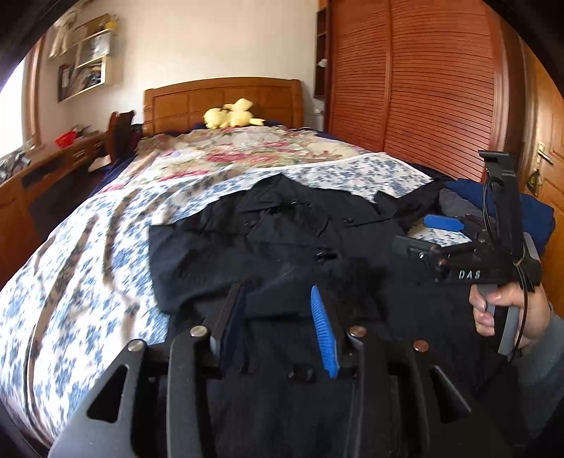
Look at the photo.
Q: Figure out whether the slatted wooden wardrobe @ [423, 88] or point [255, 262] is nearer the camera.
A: point [255, 262]
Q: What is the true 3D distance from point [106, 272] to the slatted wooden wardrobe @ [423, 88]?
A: approx. 53.0 in
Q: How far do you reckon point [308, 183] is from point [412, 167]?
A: approx. 18.8 in
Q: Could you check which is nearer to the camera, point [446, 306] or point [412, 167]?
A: point [446, 306]
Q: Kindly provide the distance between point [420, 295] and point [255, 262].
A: approx. 10.0 in
